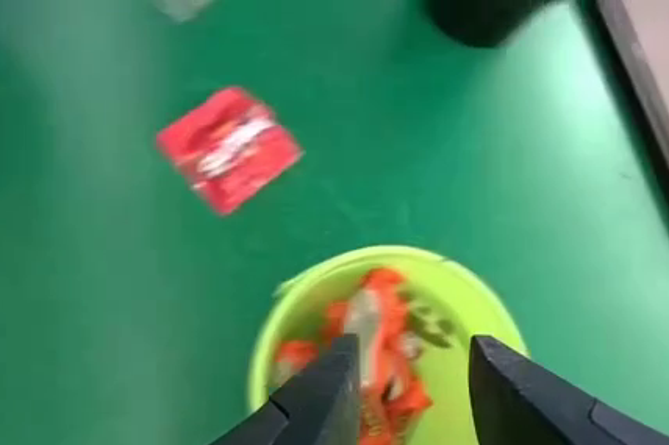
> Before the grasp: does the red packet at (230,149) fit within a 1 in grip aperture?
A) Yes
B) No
B
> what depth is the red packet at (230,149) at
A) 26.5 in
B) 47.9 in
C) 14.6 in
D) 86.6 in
C
